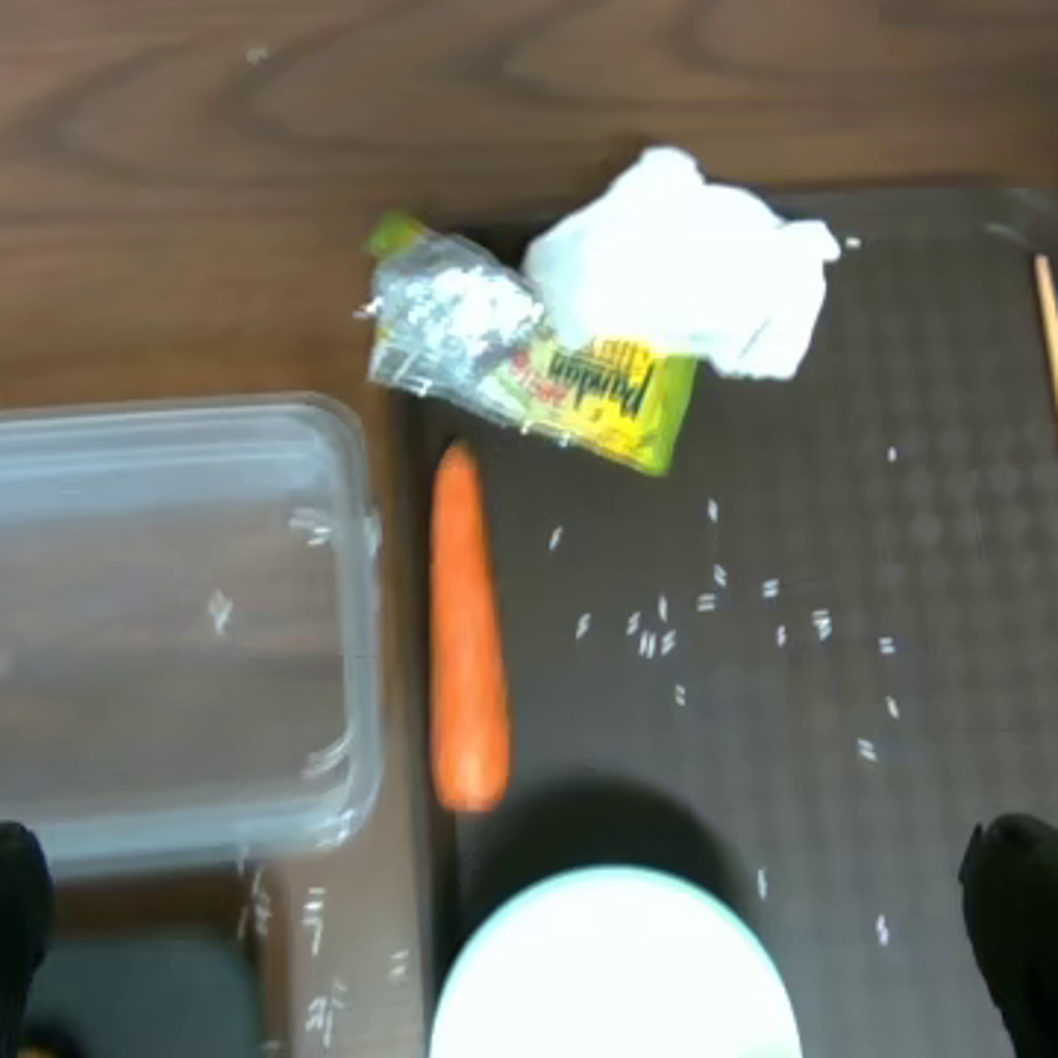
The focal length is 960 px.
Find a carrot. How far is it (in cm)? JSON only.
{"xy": [465, 636], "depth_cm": 35.2}
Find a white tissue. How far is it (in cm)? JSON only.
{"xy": [674, 268], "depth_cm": 37.2}
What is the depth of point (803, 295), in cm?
37.3
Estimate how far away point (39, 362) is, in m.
0.397
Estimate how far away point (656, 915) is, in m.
0.318
